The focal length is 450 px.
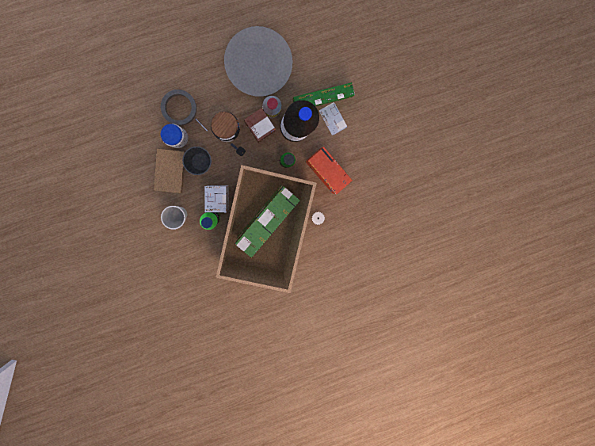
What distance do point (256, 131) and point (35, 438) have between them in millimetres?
1158

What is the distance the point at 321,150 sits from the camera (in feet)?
4.32

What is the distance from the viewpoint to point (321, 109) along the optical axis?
1.38 m

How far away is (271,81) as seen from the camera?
135.1cm

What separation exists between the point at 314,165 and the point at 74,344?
907mm

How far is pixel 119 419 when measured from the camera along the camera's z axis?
56.02 inches

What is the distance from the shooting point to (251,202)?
1.39 metres

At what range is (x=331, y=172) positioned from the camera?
1.33 metres

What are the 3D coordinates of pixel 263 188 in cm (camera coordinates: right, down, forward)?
(-10.4, -10.7, 138.6)

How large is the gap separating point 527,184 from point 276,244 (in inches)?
32.79

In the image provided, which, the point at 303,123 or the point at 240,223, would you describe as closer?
the point at 303,123

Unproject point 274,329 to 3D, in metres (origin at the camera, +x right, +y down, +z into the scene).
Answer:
(-0.073, 0.338, 1.438)

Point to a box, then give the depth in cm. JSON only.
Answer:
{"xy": [169, 171], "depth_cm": 133.2}

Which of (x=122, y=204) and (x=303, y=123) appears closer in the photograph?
(x=303, y=123)

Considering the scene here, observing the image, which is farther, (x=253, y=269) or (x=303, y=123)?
(x=253, y=269)

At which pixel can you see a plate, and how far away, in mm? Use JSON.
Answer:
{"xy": [258, 61], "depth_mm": 1346}

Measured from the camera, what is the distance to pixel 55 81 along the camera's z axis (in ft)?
4.28

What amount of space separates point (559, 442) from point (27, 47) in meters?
2.11

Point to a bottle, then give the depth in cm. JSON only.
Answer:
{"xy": [272, 106], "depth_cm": 125.5}

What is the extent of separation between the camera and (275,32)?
4.346 ft
